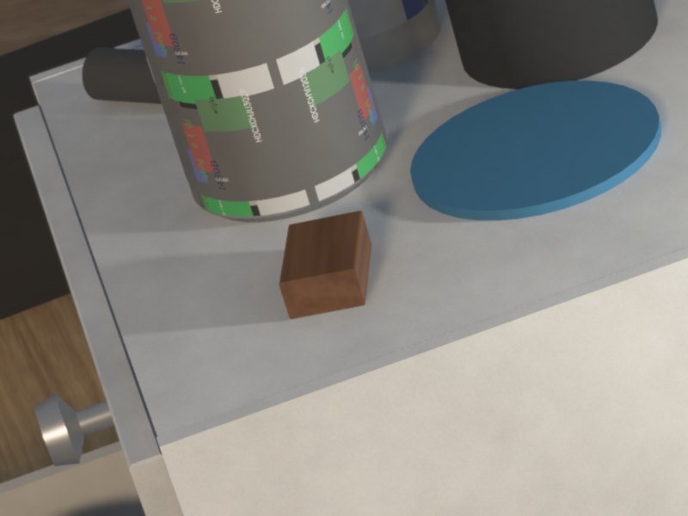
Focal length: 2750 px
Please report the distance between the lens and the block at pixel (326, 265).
909mm
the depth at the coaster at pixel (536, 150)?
962mm
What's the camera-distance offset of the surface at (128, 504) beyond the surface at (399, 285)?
303mm
